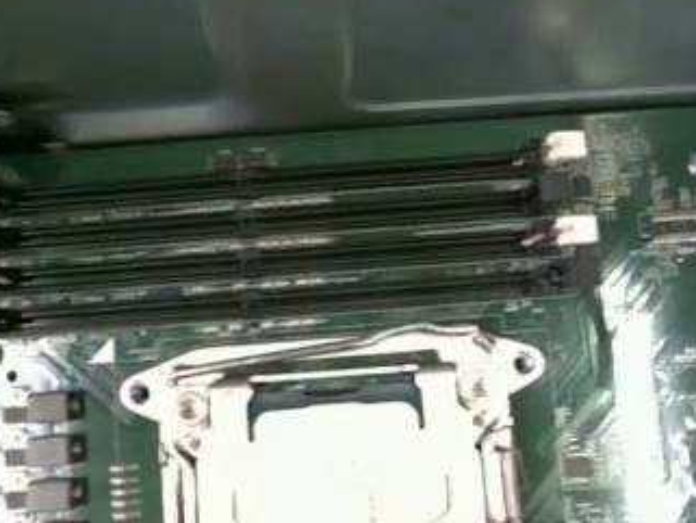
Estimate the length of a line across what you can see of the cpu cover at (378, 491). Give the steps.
True size: about 8.4 cm
Opposite edges: (163, 515), (517, 477)
Size in the image = sqrt((517 - 163)^2 + (515 - 477)^2) = 356 px
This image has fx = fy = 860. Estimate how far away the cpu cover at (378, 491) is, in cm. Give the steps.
Depth = focal length * true size / size in the image = 860 * 8.4 / 356 = 20.3 cm
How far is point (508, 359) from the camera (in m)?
0.210
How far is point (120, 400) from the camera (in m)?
0.210
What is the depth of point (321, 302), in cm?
21.2
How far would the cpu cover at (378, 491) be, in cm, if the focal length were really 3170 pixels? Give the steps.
Depth = focal length * true size / size in the image = 3170 * 8.4 / 356 = 74.8 cm
